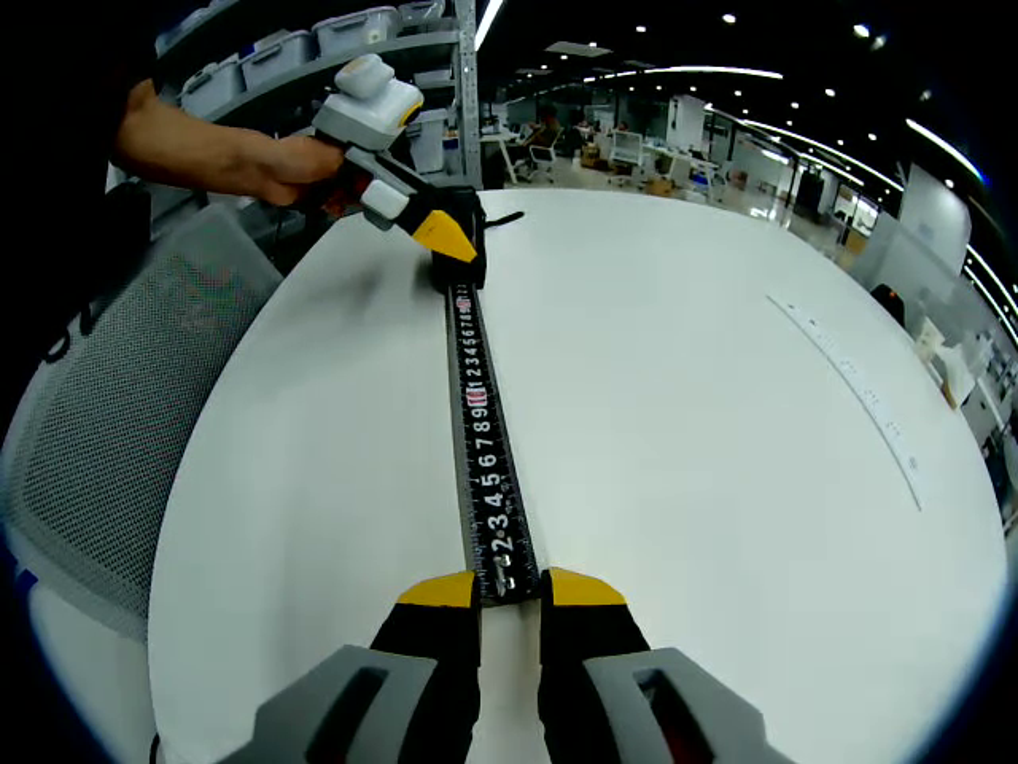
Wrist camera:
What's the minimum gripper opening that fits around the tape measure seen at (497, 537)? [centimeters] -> 2.5 centimeters
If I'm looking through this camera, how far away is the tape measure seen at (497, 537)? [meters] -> 0.121 meters
